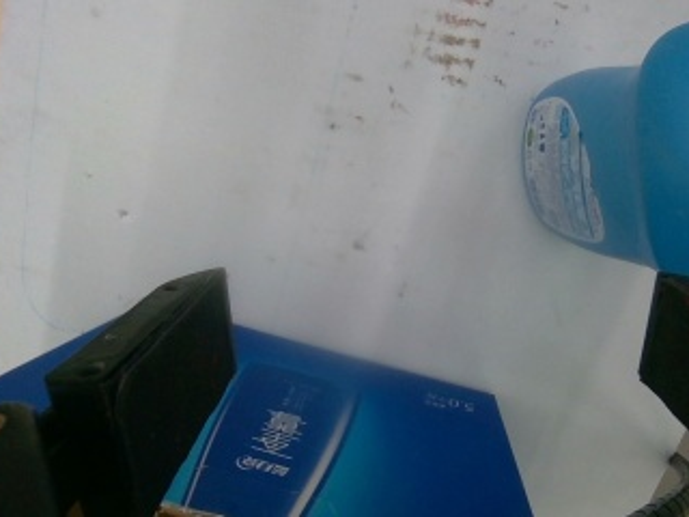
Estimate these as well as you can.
Comparing the box at pixel (364, 442) with the bottle at pixel (621, 162), the nearer to the camera is the bottle.
The camera is separated from the surface at (106, 212) by 12.3in.
The distance between the camera and the surface at (85, 130) comes out to 11.9in.
The surface at (631, 416) is at a depth of 12.0in.
The surface at (369, 259) lies at roughly 11.8in from the camera.
